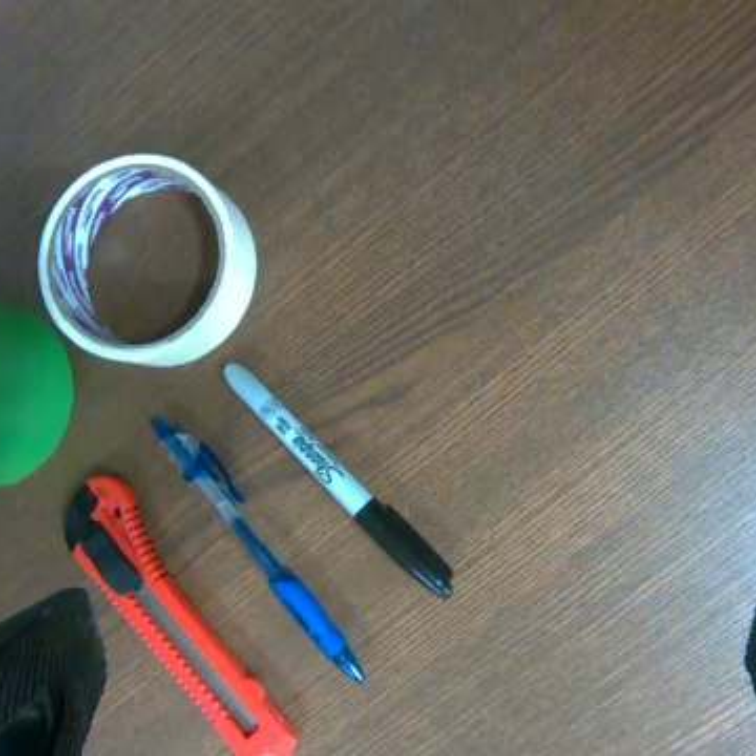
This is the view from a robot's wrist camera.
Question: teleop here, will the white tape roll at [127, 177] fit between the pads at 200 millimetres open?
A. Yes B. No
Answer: A

